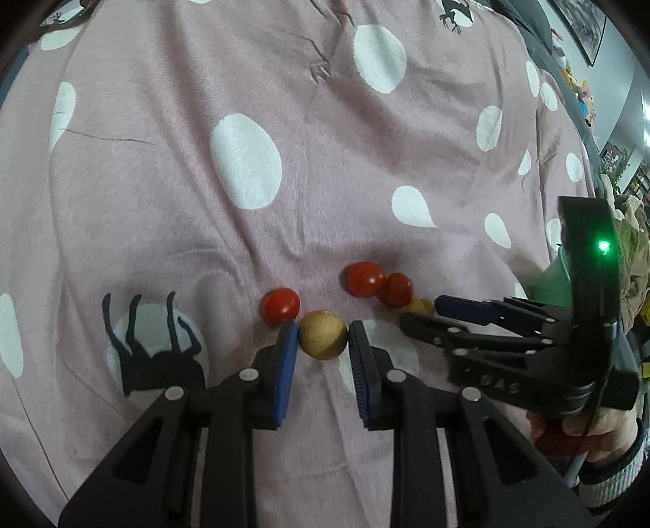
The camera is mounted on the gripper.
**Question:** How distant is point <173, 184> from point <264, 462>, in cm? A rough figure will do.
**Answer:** Around 18 cm

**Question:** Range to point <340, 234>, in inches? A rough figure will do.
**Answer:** Around 8 in

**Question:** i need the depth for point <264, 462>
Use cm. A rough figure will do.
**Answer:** Around 11 cm

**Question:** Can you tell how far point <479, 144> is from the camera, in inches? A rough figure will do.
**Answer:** Around 10 in

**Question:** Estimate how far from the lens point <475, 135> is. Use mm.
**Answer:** Around 254 mm

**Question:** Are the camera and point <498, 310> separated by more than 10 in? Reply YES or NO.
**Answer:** NO

